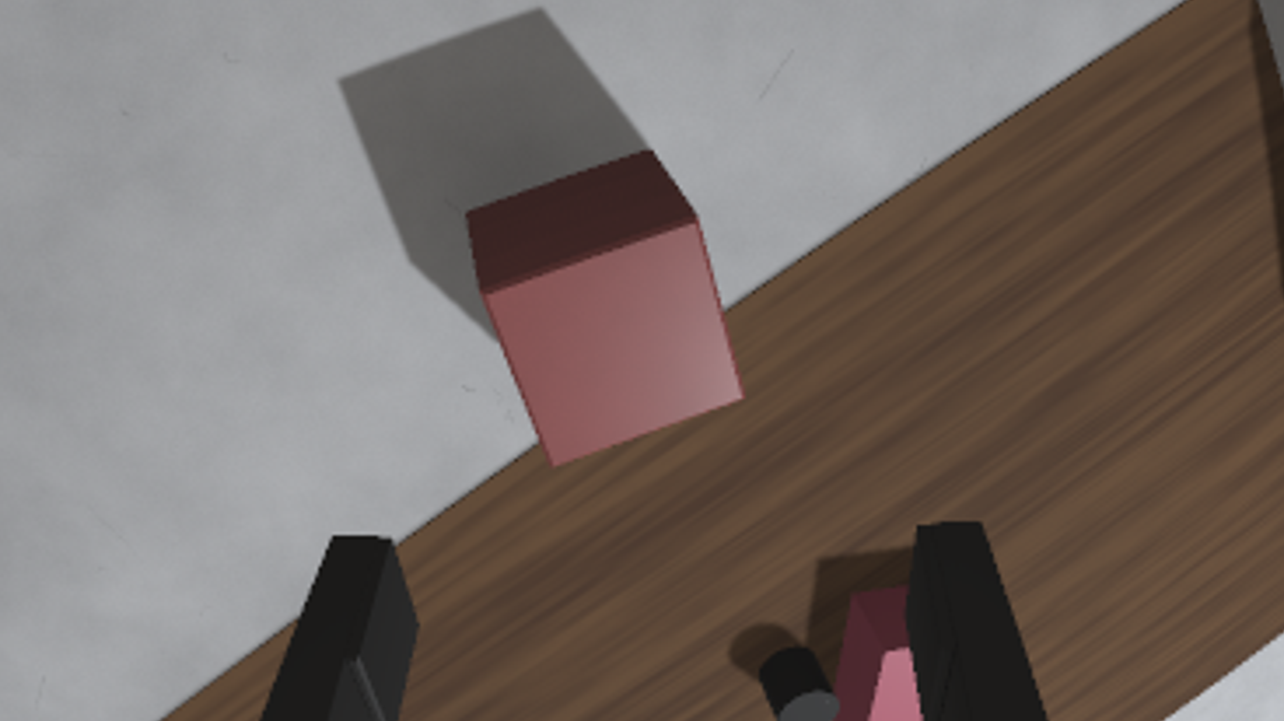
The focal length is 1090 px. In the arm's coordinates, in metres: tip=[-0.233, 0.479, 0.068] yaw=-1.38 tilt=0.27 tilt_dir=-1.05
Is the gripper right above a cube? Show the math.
Cube: pixel (603, 306)
Where the gripper would land: (519, 176)
Gap right in the image ≈ 0.011 m
Gap up in the image ≈ -0.014 m
Image right, in the arm's axes = (cos(yaw), sin(yaw)) = (cos(-1.38), sin(-1.38)) = (0.190, -0.982)
Image up, in the arm's axes = (-sin(yaw), cos(yaw)) = (0.982, 0.190)
Move = gap right × image right + gap up × image up = 0.011 × (0.190, -0.982) + (-0.014) × (0.982, 0.190) = (-0.012, -0.013) m
Goal = tip + move = (-0.233, 0.479) + (-0.012, -0.013) = (-0.245, 0.466) m
Length of the move = √((-0.012)² + (-0.013)²) = 0.018 m
Lined up (within 0.02 m)? 0.018 < 0.02, so yes
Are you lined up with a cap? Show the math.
Cap: pixel (799, 691)
Where the gripper would land: (519, 176)
Gap right in the image ≈ 0.072 m
Gap up in the image ≈ -0.190 m
Image right, in the arm's axes = (cos(yaw), sin(yaw)) = (cos(-1.38), sin(-1.38)) = (0.190, -0.982)
Image up, in the arm's axes = (-sin(yaw), cos(yaw)) = (0.982, 0.190)
Move = gap right × image right + gap up × image up = 0.072 × (0.190, -0.982) + (-0.190) × (0.982, 0.190) = (-0.173, -0.107) m
Goal = tip + move = (-0.233, 0.479) + (-0.173, -0.107) = (-0.406, 0.372) m
Length of the move = √((-0.173)² + (-0.107)²) = 0.203 m
Lined up (within 0.02 m)? 0.203 ≥ 0.02, so no
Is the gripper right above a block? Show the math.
Block: pixel (879, 684)
Where the gripper would land: (519, 176)
Gap right in the image ≈ 0.100 m
Gap up in the image ≈ -0.185 m
Image right, in the arm's axes = (cos(yaw), sin(yaw)) = (cos(-1.38), sin(-1.38)) = (0.190, -0.982)
Image up, in the arm's axes = (-sin(yaw), cos(yaw)) = (0.982, 0.190)
Move = gap right × image right + gap up × image up = 0.100 × (0.190, -0.982) + (-0.185) × (0.982, 0.190) = (-0.163, -0.133) m
Goal = tip + move = (-0.233, 0.479) + (-0.163, -0.133) = (-0.396, 0.346) m
Length of the move = √((-0.163)² + (-0.133)²) = 0.210 m
Lined up (within 0.02 m)? 0.210 ≥ 0.02, so no
